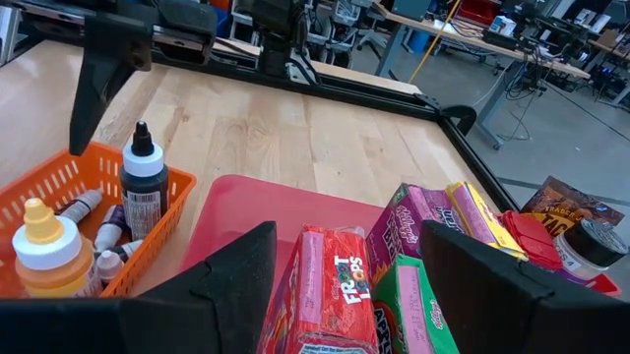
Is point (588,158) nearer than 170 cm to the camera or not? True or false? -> false
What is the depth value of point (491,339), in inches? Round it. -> roughly 3 in
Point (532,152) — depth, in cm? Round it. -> roughly 299 cm
